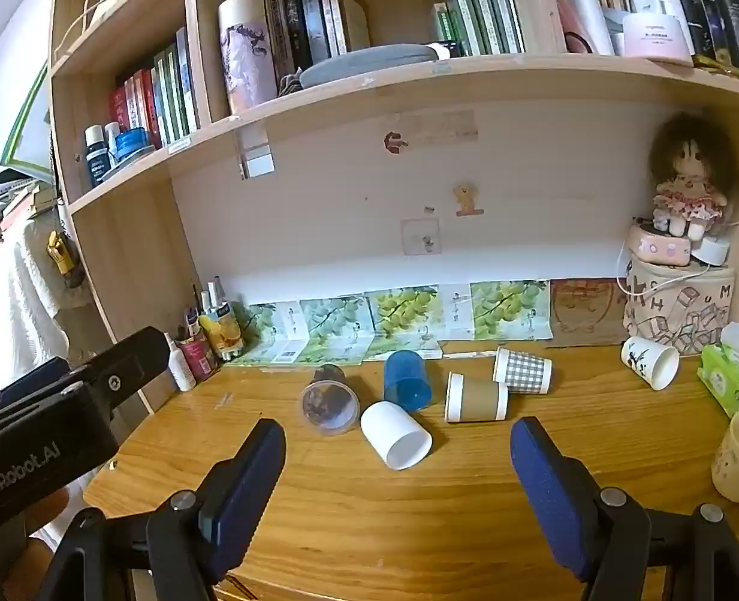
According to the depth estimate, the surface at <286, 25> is 41.8 cm from the camera.
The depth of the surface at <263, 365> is 76.2 cm.
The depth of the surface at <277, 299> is 81.1 cm.
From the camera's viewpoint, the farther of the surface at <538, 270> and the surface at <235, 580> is the surface at <538, 270>.
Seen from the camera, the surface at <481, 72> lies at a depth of 29.0 cm.
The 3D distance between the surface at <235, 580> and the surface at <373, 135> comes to 71.7 cm.
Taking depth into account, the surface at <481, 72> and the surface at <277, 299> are 64.1 cm apart.
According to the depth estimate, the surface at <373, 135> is 61.7 cm from the camera.
